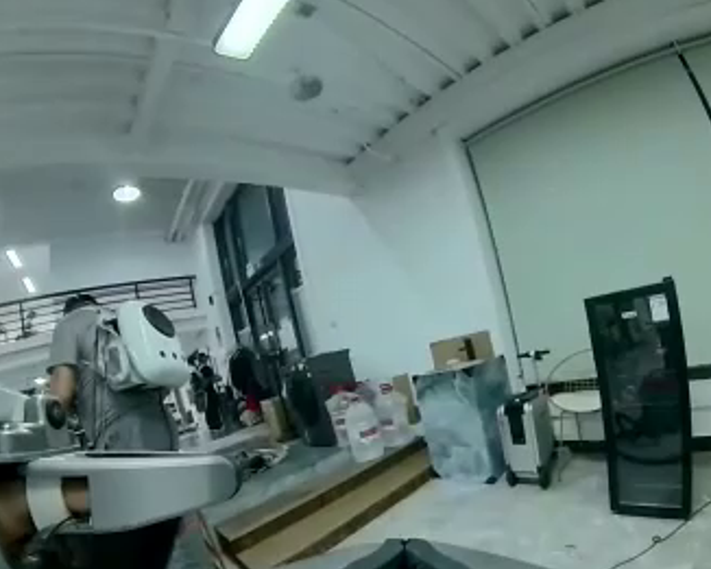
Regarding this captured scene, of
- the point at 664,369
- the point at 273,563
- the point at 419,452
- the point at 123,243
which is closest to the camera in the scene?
the point at 664,369

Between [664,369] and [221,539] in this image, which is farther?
[221,539]

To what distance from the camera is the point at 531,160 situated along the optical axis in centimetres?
243.6

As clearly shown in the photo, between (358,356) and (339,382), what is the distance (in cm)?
61.7

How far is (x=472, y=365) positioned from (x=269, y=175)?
2381mm

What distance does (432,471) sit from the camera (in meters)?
2.177

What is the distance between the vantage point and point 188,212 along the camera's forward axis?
764.4 cm

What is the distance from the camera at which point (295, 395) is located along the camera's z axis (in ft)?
10.790

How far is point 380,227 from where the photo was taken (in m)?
3.393

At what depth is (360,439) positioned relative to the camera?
8.138ft

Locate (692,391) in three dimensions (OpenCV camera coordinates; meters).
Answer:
(2.118, 0.525, 1.359)

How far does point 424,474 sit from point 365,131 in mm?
3070

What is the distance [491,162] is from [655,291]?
1.973m

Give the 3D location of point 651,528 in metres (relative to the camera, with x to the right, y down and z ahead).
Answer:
(1.300, 0.991, 0.811)

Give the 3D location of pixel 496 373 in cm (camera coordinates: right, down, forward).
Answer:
(100.2, 60.7, 213.3)

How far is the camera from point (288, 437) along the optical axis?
392.4 centimetres

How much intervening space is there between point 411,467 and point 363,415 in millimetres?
606

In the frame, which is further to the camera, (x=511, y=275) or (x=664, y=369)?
(x=511, y=275)

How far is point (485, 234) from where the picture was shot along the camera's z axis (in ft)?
8.700

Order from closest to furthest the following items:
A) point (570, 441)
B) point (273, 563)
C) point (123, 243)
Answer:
point (273, 563) → point (570, 441) → point (123, 243)

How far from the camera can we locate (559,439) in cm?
191.8

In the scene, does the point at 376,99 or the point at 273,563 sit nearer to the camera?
the point at 273,563

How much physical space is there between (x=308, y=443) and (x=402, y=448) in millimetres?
1132
